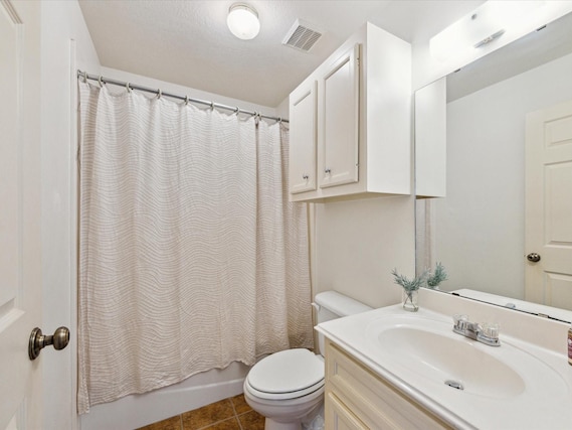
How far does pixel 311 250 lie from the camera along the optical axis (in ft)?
7.00

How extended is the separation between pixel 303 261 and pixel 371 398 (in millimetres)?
1346

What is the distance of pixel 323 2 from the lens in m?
1.35

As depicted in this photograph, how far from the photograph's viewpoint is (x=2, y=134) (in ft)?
1.62

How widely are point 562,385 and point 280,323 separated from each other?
1605 millimetres

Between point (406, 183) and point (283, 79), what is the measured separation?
136 centimetres

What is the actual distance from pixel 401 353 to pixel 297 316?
124 cm

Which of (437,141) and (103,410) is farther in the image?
(103,410)

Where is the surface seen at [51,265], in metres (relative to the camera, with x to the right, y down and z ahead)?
(-0.91, 0.20, 1.07)

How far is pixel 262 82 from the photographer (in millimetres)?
2093

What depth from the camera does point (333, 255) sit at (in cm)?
185

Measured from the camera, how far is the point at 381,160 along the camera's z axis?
1.15 m

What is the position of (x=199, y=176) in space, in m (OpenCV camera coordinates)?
(-0.58, -0.26, 1.80)

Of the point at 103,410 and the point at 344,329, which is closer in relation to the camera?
the point at 344,329

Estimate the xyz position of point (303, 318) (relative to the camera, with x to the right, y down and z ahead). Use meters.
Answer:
(0.14, 0.83, 2.11)

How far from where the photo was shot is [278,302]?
2000 millimetres

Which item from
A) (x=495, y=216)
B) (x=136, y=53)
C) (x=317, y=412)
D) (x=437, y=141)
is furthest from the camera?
(x=136, y=53)

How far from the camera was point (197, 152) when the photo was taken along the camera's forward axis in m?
1.80

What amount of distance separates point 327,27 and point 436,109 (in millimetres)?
844

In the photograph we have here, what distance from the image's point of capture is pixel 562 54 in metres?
0.79

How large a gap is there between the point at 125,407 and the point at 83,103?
1761mm

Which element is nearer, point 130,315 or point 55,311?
point 55,311

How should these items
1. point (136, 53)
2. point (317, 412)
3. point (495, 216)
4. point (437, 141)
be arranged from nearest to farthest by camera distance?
point (495, 216), point (437, 141), point (317, 412), point (136, 53)
